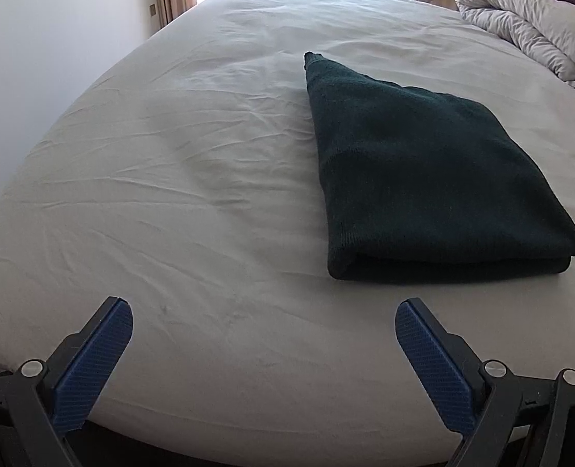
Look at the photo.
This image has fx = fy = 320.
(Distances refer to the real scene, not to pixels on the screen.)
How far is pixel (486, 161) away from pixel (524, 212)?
approx 62 millimeters
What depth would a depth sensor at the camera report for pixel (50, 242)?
The camera is 226 millimeters from pixel (50, 242).
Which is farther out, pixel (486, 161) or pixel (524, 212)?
Pixel (486, 161) is further away.
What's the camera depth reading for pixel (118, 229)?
240 millimeters.
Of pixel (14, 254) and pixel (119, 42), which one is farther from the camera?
Pixel (119, 42) is deeper.
